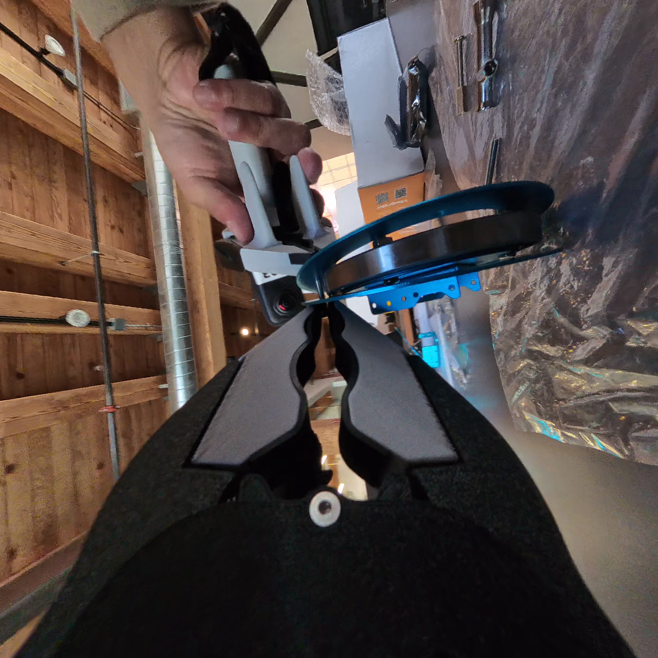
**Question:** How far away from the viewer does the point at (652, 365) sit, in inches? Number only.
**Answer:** 3.3

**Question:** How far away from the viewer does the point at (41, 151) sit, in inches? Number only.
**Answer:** 93.7

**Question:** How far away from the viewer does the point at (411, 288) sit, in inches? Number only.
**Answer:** 5.1

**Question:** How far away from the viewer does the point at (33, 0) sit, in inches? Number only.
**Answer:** 97.1

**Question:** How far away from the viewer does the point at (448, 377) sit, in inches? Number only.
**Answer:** 16.5

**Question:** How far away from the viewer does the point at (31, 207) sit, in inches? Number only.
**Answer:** 88.4

